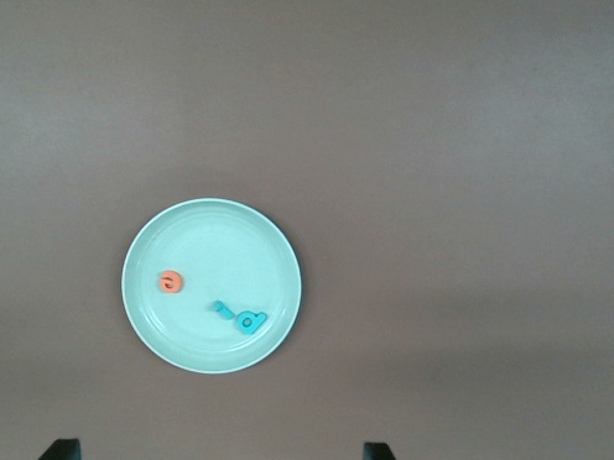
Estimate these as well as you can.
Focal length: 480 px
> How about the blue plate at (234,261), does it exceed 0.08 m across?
Yes
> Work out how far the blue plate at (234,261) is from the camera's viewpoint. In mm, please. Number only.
543
